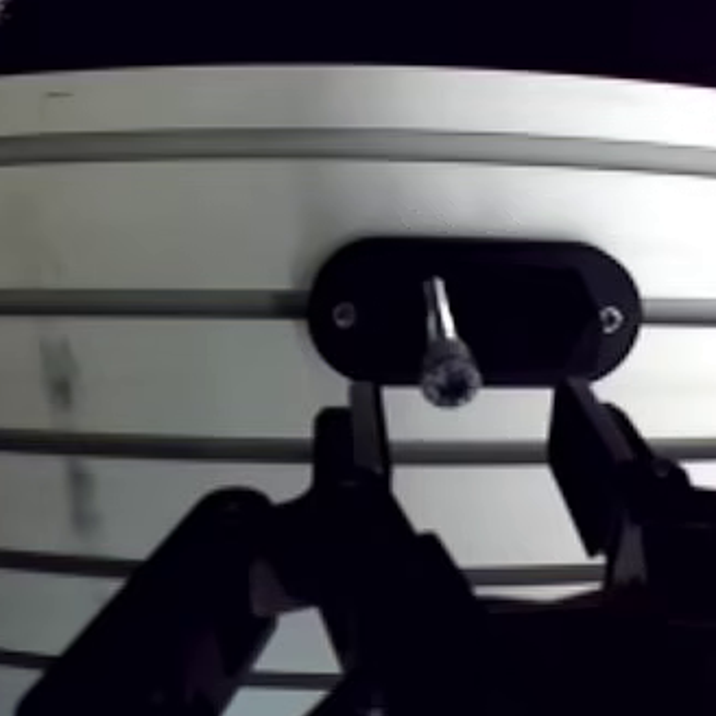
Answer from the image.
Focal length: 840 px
The longest measurement of the black oval holder is around 10.5 centimeters.
